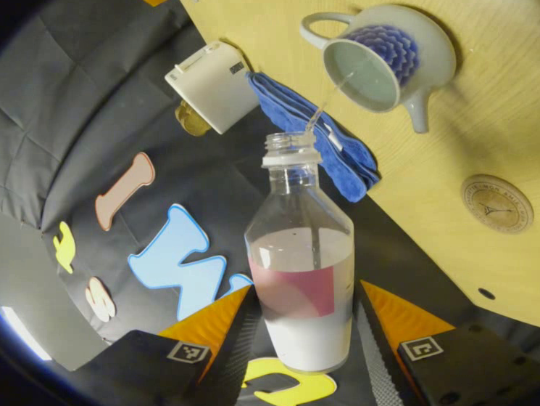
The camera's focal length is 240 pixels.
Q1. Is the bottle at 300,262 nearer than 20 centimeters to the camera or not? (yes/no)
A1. yes

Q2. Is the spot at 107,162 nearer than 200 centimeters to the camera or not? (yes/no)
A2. yes

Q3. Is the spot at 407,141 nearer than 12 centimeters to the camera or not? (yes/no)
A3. no

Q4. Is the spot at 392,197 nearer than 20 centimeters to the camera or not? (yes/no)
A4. no

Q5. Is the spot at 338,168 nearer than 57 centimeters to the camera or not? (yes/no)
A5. yes

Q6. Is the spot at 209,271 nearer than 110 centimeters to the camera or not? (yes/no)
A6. yes

